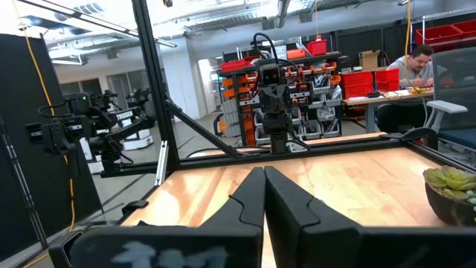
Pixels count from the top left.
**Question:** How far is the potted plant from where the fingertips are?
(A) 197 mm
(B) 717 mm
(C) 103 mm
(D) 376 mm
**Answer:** D

